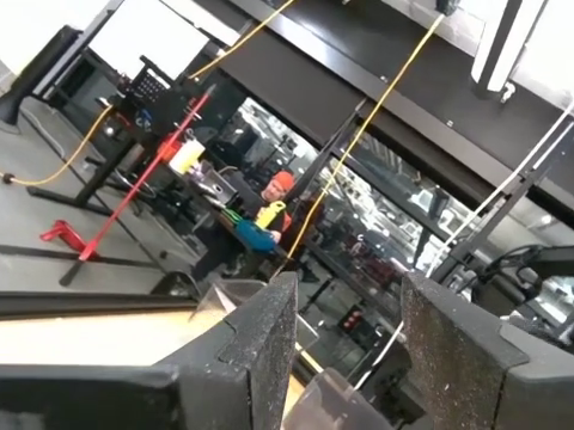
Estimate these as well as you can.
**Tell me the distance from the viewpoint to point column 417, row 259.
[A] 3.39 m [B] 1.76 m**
[A]

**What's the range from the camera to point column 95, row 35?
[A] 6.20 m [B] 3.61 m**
[B]

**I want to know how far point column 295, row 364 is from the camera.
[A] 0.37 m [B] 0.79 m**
[B]

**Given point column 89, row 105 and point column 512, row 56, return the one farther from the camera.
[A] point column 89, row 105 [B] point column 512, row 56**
[A]

